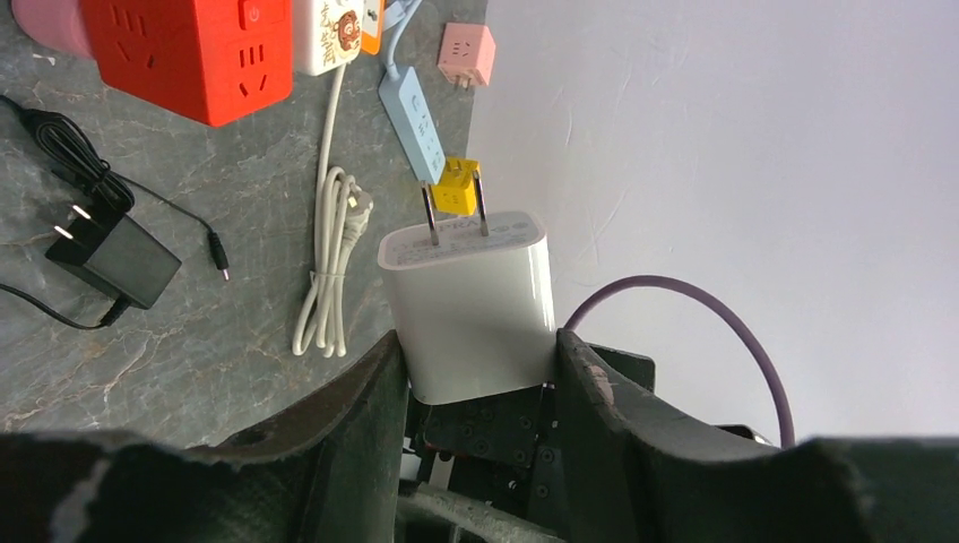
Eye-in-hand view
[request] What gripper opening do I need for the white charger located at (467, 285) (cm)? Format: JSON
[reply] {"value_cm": 3.9}
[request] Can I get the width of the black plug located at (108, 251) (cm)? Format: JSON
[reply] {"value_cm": 3.8}
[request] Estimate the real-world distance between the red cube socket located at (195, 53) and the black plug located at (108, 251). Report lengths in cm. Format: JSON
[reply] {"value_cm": 11.9}
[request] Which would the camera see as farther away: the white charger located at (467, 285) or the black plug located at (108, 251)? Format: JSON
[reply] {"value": "black plug"}
